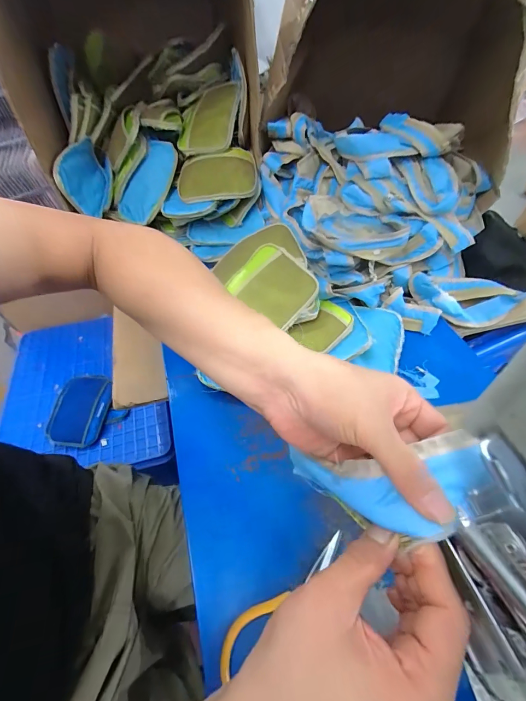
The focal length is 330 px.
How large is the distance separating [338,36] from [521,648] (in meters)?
1.060

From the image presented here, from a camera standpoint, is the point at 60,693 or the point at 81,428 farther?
the point at 81,428

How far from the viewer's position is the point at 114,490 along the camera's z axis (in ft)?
1.552

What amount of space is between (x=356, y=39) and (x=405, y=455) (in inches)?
39.89

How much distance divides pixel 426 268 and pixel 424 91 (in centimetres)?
67.8

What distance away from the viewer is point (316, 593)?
19.3 cm

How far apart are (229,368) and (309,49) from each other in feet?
3.006

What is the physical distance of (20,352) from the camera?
3.362ft

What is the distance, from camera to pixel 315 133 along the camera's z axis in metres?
0.710

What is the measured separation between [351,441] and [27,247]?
0.905ft

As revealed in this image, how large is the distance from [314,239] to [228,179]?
293 millimetres

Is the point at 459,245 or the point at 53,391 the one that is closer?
the point at 459,245

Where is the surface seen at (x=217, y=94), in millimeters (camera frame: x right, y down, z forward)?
(-107, -584, 737)

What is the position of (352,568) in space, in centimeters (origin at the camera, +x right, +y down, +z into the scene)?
(5.1, 12.7, 19.7)

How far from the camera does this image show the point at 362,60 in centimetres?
86.5

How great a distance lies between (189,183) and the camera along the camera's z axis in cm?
78.3

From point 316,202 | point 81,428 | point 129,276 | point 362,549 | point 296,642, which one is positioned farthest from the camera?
point 81,428

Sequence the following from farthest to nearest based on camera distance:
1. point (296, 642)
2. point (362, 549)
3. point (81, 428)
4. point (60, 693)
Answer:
point (81, 428), point (60, 693), point (362, 549), point (296, 642)

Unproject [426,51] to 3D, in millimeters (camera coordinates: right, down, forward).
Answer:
(431, -793, 876)

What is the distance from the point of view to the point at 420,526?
0.200 meters

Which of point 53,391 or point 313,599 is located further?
point 53,391

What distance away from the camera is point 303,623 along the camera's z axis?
18.7 centimetres

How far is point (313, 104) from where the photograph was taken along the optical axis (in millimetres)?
969
